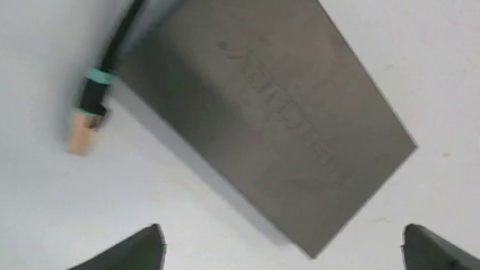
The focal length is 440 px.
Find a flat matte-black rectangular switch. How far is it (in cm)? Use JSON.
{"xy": [270, 97], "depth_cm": 23.3}
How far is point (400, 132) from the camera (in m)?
0.276
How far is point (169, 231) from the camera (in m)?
0.258
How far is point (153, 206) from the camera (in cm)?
25.0
